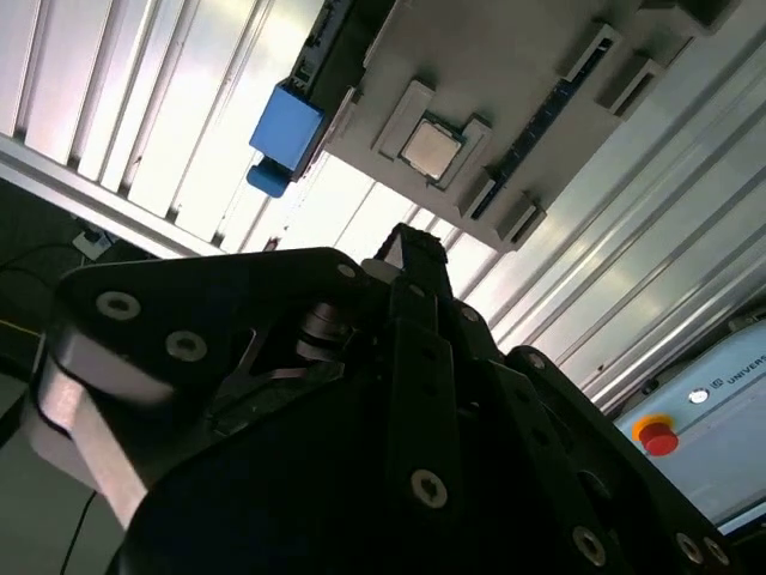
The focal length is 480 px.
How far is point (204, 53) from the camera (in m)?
0.319
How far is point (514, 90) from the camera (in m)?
0.316
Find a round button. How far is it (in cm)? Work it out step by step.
Pixel: (658, 437)
Endpoints: (648, 425), (669, 453)
Size in pixels = √((669 − 648)² + (453 − 425)²) = 35 px
Actual size ≈ 3.0 cm
Distance = focal length × actual size / size in pixels = 480 × 3.0 / 35 = 41.1 cm
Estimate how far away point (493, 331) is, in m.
0.429
